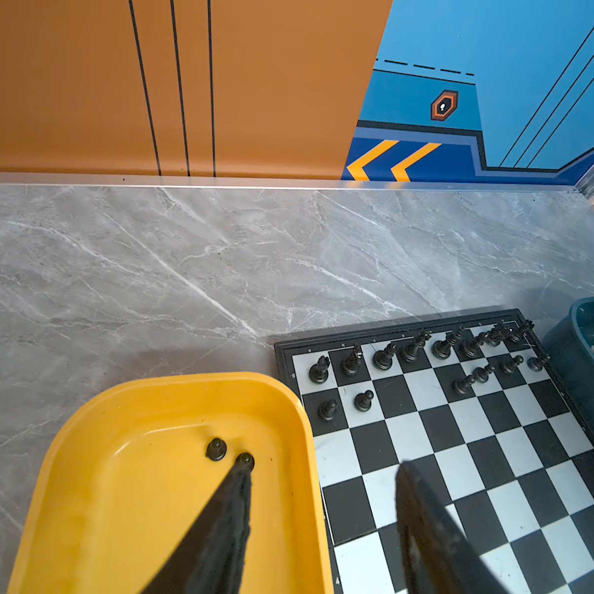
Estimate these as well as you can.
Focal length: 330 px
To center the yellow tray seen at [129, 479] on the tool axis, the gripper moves 5.7 in left and 5.6 in down.
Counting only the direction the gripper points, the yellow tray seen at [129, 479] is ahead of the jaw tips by 4.1 in.
